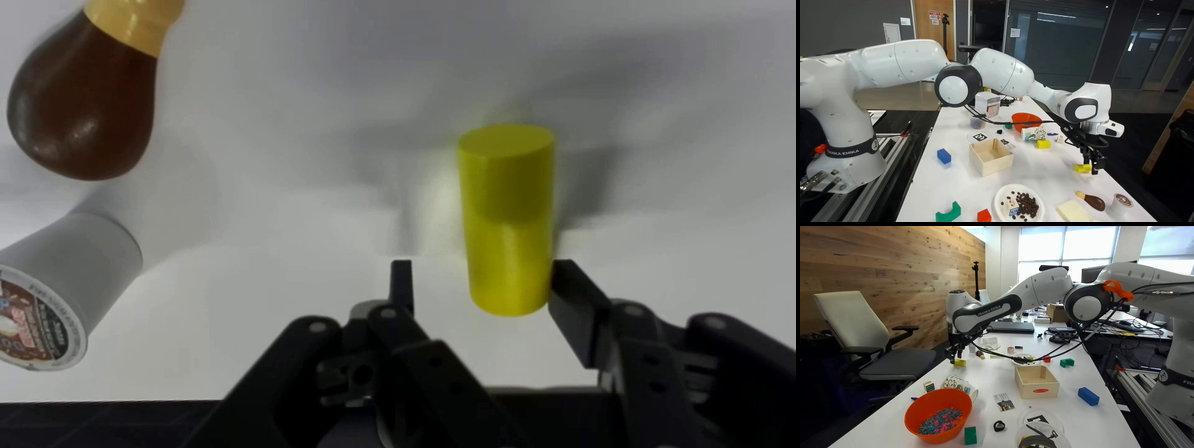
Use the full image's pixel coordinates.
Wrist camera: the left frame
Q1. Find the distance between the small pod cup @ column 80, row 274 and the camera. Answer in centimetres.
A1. around 16.2 centimetres

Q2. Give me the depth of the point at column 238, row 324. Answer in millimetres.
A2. around 216 millimetres

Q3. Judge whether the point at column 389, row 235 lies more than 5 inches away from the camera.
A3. yes

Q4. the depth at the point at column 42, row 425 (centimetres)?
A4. around 144.1 centimetres

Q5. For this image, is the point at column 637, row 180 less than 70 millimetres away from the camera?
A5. no

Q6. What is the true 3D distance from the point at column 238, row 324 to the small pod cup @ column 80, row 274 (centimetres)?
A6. around 7.1 centimetres

